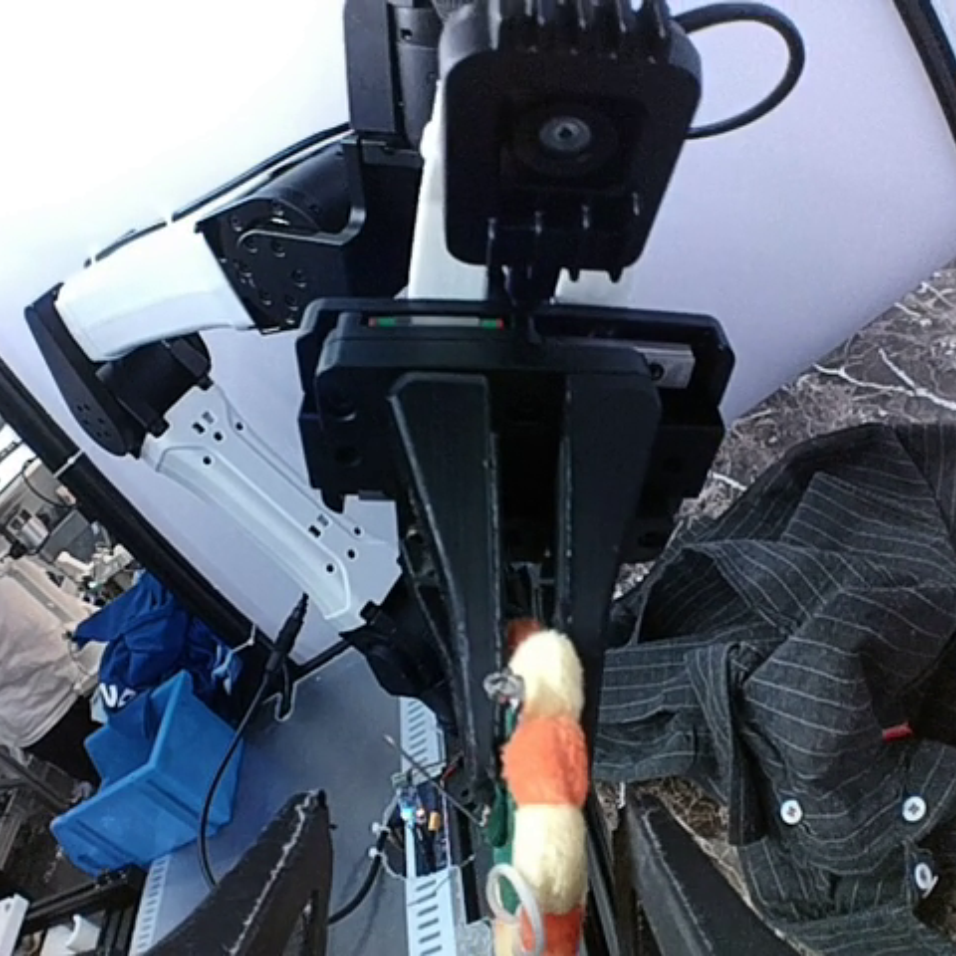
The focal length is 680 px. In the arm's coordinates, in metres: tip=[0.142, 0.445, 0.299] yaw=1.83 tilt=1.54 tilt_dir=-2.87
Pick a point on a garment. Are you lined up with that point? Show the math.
Garment: pixel (839, 666)
Where the gripper would land, going straight down: (494, 840)
Offset right in the picture: about 0.074 m
Offset up in the picture: about 0.121 m
Picture right, in the arm's axes = (cos(yaw), sin(yaw)) = (cos(1.83), sin(1.83)) = (-0.256, 0.967)
Picture up, in the arm's axes = (-sin(yaw), cos(yaw)) = (-0.967, -0.256)
Move = offset right * picture right + offset up * picture up = 0.074 * (-0.256, 0.967) + 0.121 * (-0.967, -0.256) = (-0.136, 0.041) m
Target = tip + move = (0.142, 0.445) + (-0.136, 0.041) = (0.006, 0.486) m
Length of the move = sqrt((-0.136)^2 + 0.041^2) = 0.142 m
Lined up (within 0.02 m)? 0.142 >= 0.02, so no
